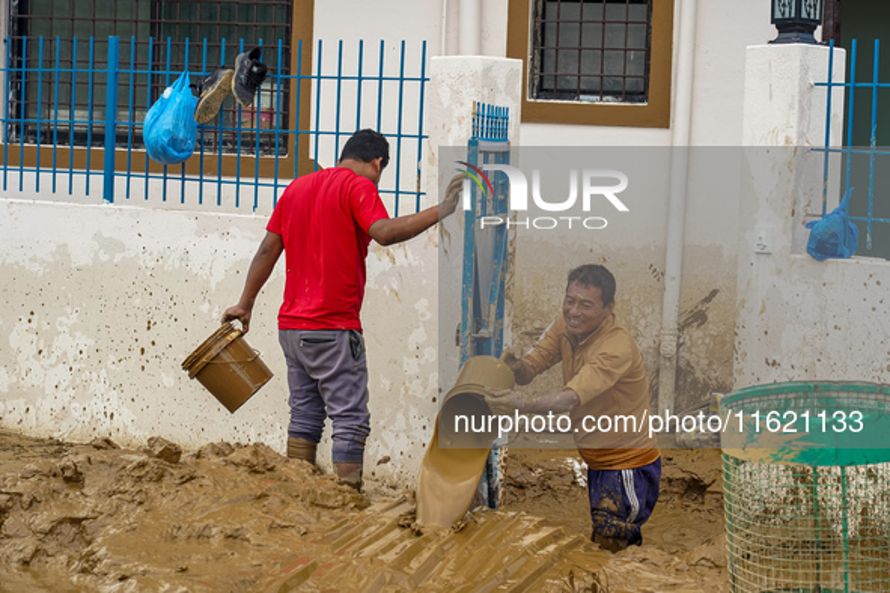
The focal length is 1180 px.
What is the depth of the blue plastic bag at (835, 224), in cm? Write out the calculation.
Endpoints: (849, 187), (849, 258)
Actual size ≈ 36.2 cm
Apparent size = 258 - 187 = 71 px
Distance = focal length · actual size / apparent size = 1180 · 36.2 / 71 = 601.6 cm
